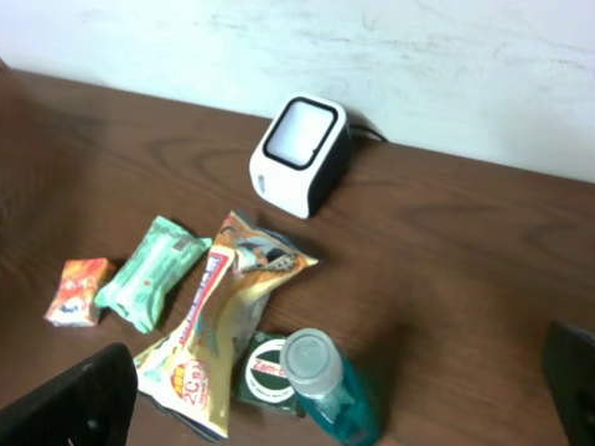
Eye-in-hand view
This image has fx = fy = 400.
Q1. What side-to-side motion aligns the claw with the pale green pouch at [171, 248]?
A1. left by 6.9 inches

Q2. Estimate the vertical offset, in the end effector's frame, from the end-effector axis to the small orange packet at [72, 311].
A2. down by 7.7 inches

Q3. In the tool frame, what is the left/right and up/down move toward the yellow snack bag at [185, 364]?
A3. left by 4.5 inches, down by 6.6 inches

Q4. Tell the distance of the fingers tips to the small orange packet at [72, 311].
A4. 17.1 inches

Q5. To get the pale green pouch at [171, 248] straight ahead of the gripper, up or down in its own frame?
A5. down

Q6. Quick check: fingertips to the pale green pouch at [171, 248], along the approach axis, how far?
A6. 12.8 inches

